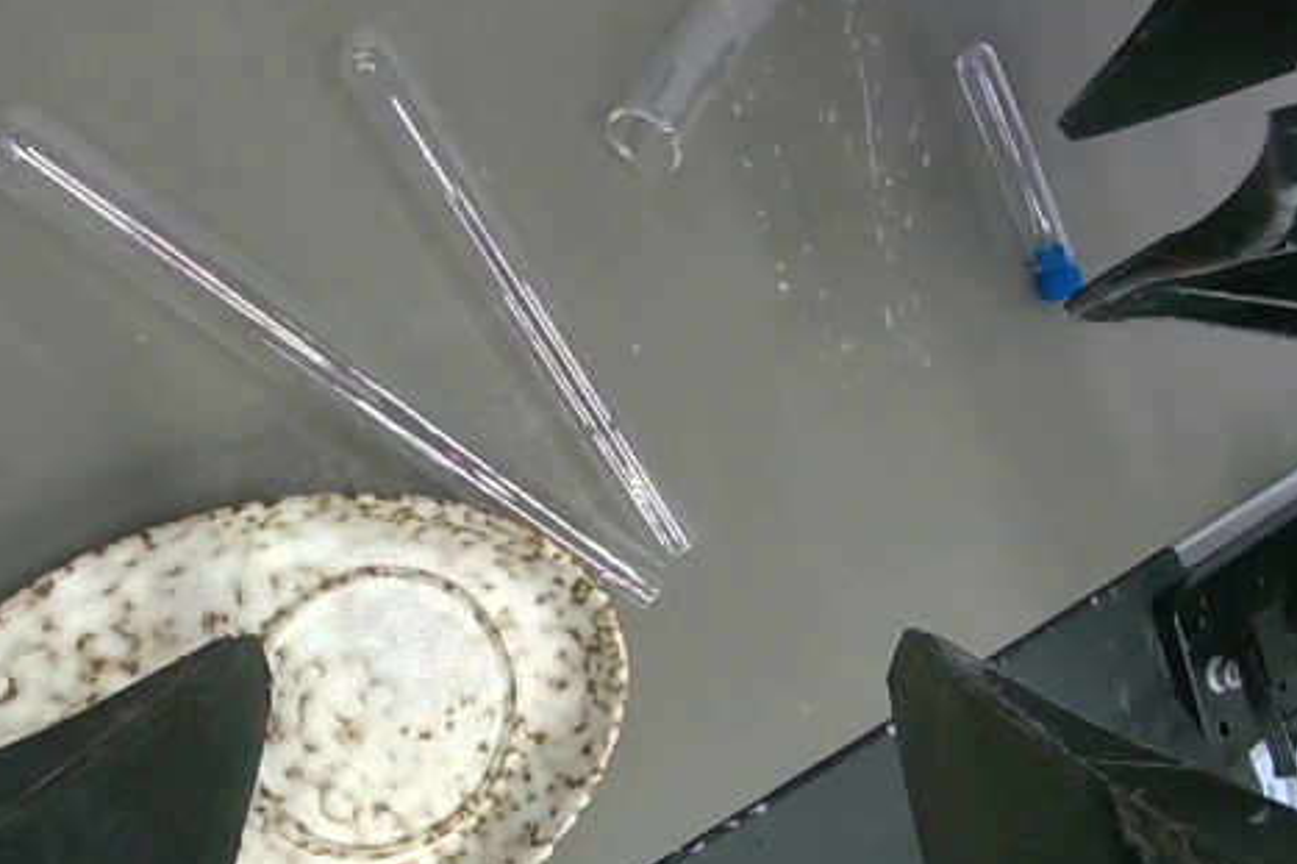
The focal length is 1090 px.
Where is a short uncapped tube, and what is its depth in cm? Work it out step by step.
Location: (717, 23)
Endpoints: (688, 5), (749, 45)
Apparent span = sqrt((749 - 688)^2 + (45 - 5)^2) = 73 px
Real span: about 2.1 cm
Depth = focal length * real span / apparent span = 1090 * 2.1 / 73 = 31.4 cm
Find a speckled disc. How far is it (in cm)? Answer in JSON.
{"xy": [392, 668], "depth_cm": 25.2}
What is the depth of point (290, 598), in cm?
24.1
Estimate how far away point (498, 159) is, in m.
0.274
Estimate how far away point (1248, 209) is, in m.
0.258
